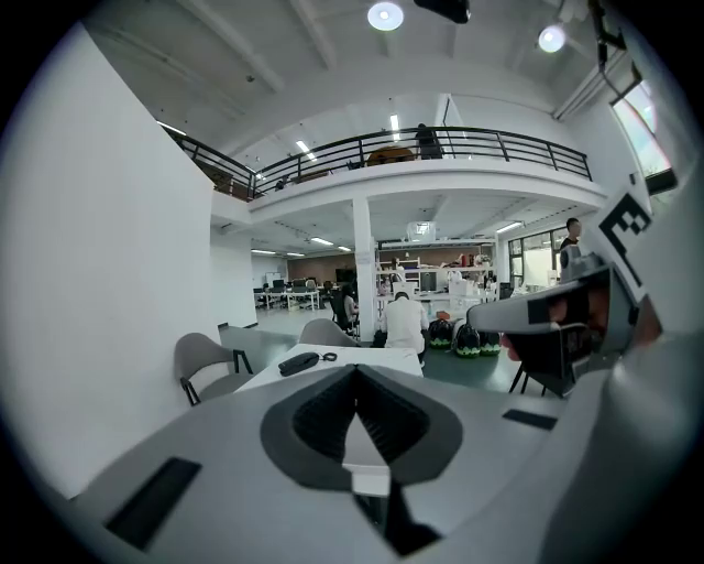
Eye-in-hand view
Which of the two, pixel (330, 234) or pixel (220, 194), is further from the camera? pixel (330, 234)
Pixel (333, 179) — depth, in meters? 2.46 m
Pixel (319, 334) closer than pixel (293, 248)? yes
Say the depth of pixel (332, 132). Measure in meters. 4.52 m
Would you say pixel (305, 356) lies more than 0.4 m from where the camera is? yes
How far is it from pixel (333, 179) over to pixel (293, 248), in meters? 4.06 m
